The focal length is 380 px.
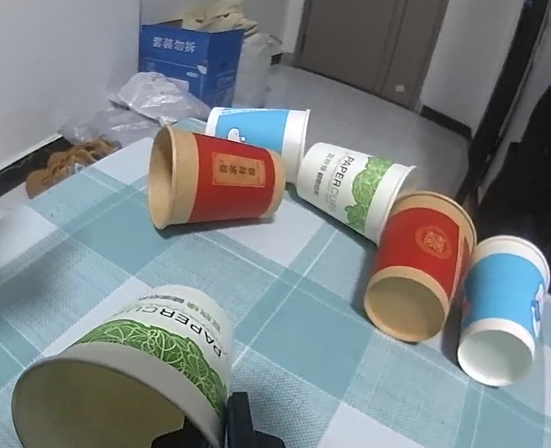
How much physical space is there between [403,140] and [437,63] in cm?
80.4

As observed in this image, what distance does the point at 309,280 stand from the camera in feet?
0.854

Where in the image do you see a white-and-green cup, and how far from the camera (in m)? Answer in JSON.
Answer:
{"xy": [140, 362], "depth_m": 0.094}

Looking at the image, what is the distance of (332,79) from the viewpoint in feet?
8.268

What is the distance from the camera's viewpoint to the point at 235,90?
1521 mm

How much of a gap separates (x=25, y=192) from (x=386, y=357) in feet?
3.599

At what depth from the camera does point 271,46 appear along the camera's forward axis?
148.1 centimetres

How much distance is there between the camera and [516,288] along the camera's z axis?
0.699 feet

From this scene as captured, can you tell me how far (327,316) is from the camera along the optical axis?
23.7 centimetres

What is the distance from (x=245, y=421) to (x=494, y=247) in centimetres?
23.0

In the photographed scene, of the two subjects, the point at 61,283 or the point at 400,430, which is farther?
the point at 61,283

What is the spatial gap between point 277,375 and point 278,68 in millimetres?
2525

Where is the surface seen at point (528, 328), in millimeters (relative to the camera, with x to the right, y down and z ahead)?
(158, 53, 193)

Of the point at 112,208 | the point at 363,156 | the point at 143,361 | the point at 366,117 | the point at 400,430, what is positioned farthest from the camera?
the point at 366,117

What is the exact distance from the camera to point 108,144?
101.5 cm

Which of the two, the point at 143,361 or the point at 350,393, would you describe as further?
the point at 350,393

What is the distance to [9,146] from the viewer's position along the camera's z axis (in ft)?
3.014

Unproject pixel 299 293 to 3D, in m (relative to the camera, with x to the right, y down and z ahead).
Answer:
(0.016, 0.045, 0.248)
